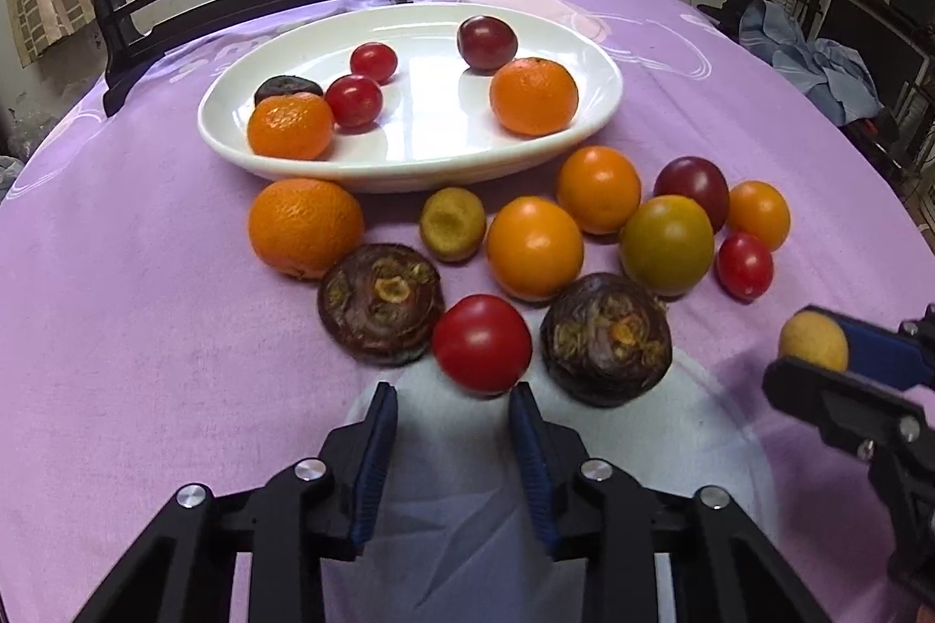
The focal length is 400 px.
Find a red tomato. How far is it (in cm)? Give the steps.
Location: (481, 339)
Edge pixels: (448, 309), (518, 379)
Size in pixels = √((518 − 448)² + (379 − 309)²) = 99 px
Physical size ≈ 2.9 cm
Depth = focal length × physical size / size in pixels = 400 × 2.9 / 99 = 11.7 cm
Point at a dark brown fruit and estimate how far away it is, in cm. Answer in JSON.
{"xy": [604, 330], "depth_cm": 11.4}
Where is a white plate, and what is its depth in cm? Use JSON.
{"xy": [437, 133], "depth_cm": 19.7}
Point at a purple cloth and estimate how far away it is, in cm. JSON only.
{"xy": [122, 354], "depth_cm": 13.2}
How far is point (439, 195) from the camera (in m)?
0.14
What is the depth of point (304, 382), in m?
0.13
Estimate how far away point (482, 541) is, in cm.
10.1
